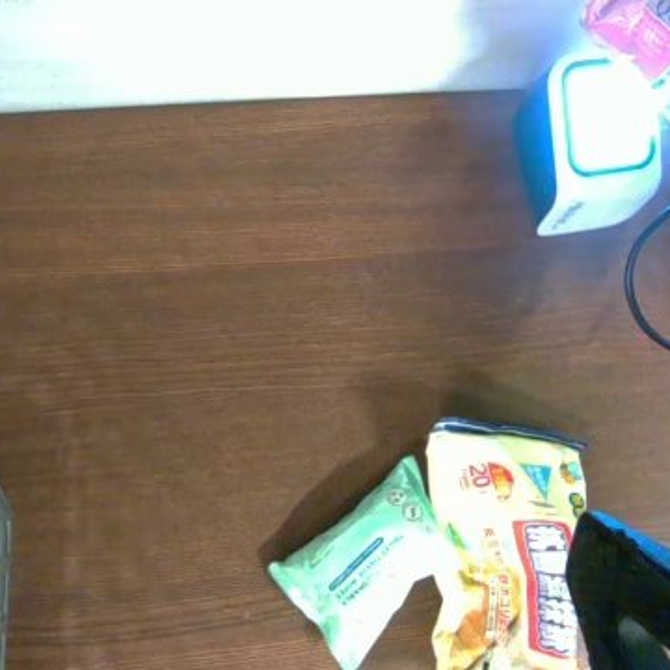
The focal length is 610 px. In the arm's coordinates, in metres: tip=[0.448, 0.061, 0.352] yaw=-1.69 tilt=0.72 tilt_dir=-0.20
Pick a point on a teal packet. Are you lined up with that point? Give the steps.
Teal packet: pixel (345, 577)
Going straight down, the gripper lands at: (238, 509)
Gap right in the image ≈ 0.075 m
Gap up in the image ≈ -0.044 m
Image right, in the arm's axes = (cos(yaw), sin(yaw)) = (cos(-1.69), sin(-1.69)) = (-0.119, -0.993)
Image up, in the arm's axes = (-sin(yaw), cos(yaw)) = (0.993, -0.119)
Move = gap right × image right + gap up × image up = 0.075 × (-0.119, -0.993) + (-0.044) × (0.993, -0.119) = (-0.053, -0.069) m
New position = tip + move = (0.448, 0.061) + (-0.053, -0.069) = (0.395, -0.008) m
Distance to move = √((-0.053)² + (-0.069)²) = 0.087 m
Lined up (within 0.02 m)? 0.087 ≥ 0.02, so no
